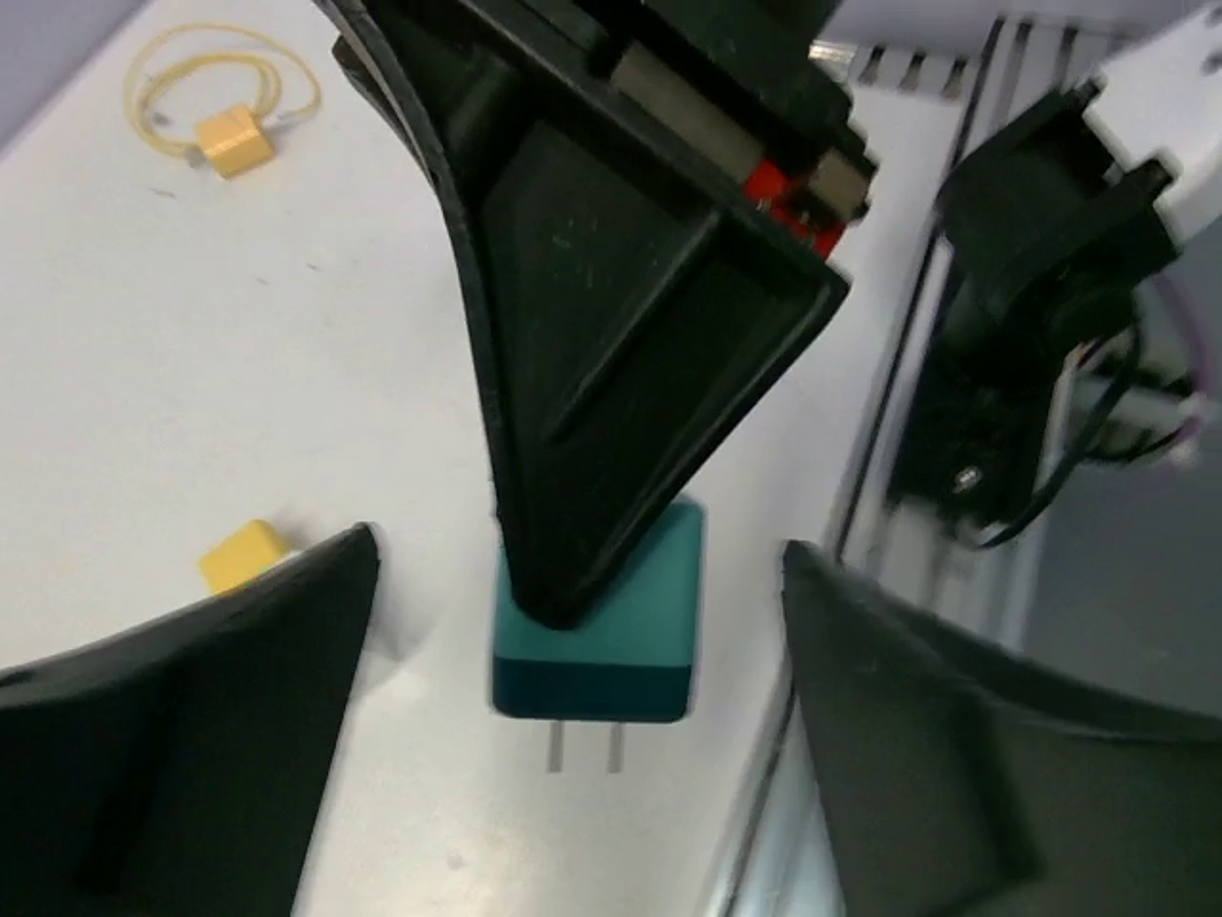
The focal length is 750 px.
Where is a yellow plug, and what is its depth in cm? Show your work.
Position in the image: (231, 138)
Edges: (205, 155), (260, 128)
Span in the image = √((260 - 205)² + (155 - 128)²) = 61 px
True span ≈ 4.3 cm
Distance = focal length · true span / span in the image = 750 · 4.3 / 61 = 52.9 cm
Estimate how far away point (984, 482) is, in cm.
37.6
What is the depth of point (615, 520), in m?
0.136
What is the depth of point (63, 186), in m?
0.569
